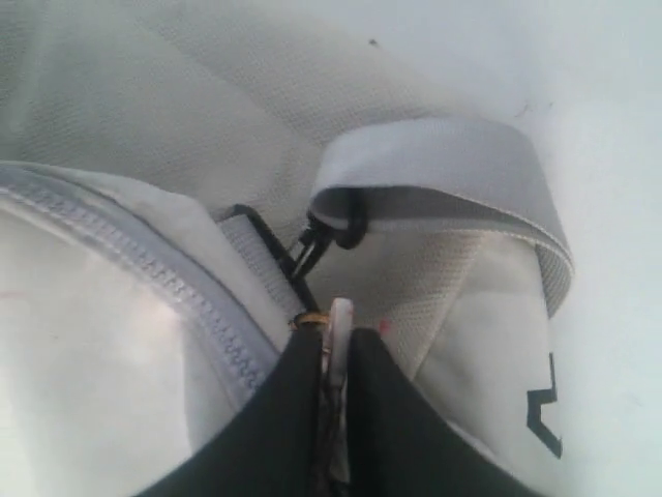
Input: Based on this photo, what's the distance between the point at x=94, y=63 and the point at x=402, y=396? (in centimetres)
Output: The point at x=402, y=396 lies at a distance from the point at x=94, y=63 of about 18.9 cm.
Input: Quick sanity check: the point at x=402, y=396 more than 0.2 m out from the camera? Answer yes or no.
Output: No
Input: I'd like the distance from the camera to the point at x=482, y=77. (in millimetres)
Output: From where the picture was taken, the point at x=482, y=77 is about 201 mm away.
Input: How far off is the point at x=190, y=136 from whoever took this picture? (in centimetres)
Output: In this image, the depth of the point at x=190, y=136 is roughly 20.3 cm.
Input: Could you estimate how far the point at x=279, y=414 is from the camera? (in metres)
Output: The estimated depth of the point at x=279, y=414 from the camera is 0.079 m.
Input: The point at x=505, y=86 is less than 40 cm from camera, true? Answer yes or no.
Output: Yes
